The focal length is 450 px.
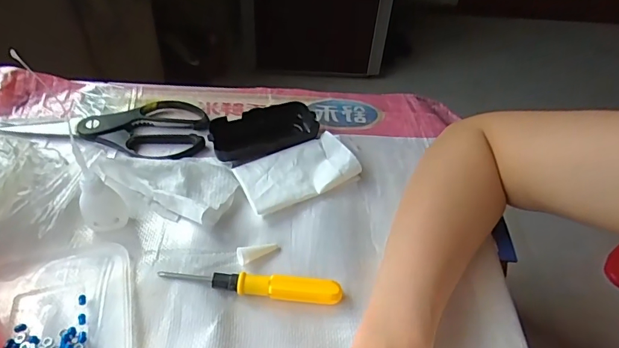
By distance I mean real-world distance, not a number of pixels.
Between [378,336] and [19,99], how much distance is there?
47.8 cm

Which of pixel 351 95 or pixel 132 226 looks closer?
pixel 132 226

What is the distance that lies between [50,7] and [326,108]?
4.194 ft

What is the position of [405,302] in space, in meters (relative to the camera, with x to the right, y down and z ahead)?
(0.068, 0.091, 0.322)

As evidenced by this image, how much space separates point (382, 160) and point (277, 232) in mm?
147

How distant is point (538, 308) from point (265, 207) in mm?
1322

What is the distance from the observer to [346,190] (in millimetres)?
447

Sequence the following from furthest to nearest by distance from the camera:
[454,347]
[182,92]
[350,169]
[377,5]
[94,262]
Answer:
[377,5] → [182,92] → [350,169] → [94,262] → [454,347]

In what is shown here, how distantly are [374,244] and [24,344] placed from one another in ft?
0.925

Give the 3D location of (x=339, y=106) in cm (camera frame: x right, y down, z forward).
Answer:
(3.6, -8.1, 54.2)

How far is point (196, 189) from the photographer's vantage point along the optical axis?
1.369 feet

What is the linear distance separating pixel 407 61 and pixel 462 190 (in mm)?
2196

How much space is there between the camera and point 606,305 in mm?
1405

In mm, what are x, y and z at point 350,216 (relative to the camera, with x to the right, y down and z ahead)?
(39, 40, 424)

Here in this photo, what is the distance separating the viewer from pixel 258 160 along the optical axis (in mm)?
444

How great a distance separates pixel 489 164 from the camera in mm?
386

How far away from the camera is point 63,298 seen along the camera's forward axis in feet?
1.144

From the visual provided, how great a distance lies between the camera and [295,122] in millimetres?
498

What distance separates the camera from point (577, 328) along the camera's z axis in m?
1.407

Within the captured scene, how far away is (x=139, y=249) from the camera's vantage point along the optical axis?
0.382m

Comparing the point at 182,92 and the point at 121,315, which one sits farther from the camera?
the point at 182,92

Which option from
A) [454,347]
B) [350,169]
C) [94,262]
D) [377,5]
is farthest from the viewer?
[377,5]

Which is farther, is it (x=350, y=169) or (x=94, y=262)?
(x=350, y=169)
